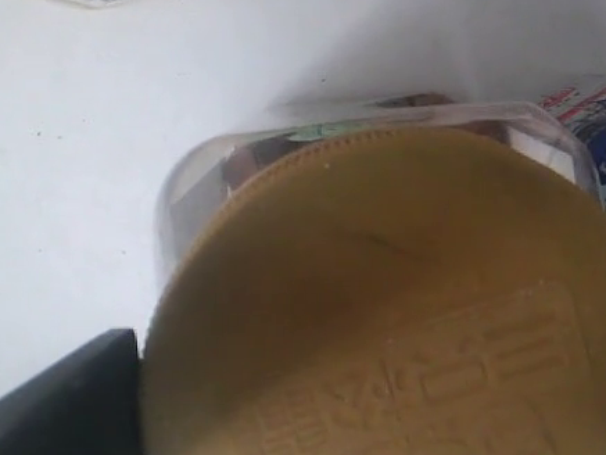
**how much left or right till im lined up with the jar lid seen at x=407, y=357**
Left 0.1 centimeters

